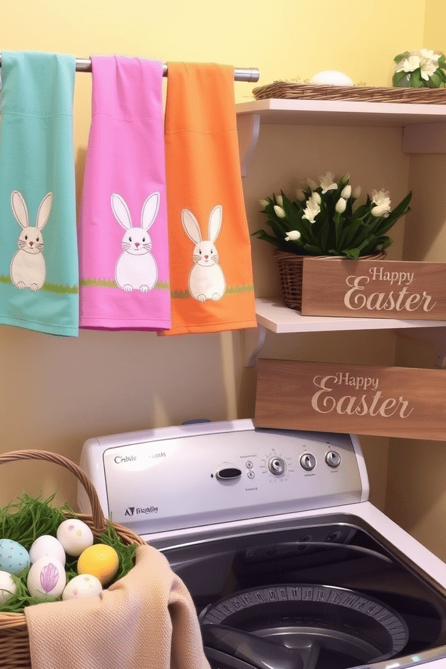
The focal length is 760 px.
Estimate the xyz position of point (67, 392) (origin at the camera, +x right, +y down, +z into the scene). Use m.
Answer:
(-0.31, 0.12, 1.52)

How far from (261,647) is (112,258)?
65 centimetres

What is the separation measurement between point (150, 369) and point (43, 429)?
25cm

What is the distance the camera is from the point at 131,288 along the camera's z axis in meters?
1.26

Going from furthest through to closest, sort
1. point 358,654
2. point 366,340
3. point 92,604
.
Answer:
point 366,340 > point 358,654 > point 92,604

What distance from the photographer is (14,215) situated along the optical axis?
4.15ft

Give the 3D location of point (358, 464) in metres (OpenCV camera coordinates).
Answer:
(0.27, 0.26, 1.53)

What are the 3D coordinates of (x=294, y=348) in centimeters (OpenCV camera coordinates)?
(16, 3, 168)

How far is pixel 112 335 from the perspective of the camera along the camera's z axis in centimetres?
153

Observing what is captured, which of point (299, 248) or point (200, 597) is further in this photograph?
point (299, 248)

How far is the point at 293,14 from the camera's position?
4.98 feet

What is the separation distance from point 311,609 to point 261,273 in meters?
0.70

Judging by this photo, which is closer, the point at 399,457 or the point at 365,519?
the point at 365,519

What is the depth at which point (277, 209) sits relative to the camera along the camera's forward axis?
145 cm

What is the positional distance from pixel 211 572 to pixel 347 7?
44.9 inches

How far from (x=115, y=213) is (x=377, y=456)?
0.90m

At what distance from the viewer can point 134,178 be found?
1.27 meters

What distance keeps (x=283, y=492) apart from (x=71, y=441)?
1.44 ft

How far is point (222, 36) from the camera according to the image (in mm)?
1482

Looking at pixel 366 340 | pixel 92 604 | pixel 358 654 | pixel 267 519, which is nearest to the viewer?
pixel 92 604

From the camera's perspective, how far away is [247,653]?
111 centimetres

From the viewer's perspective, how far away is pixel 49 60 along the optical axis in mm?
1219
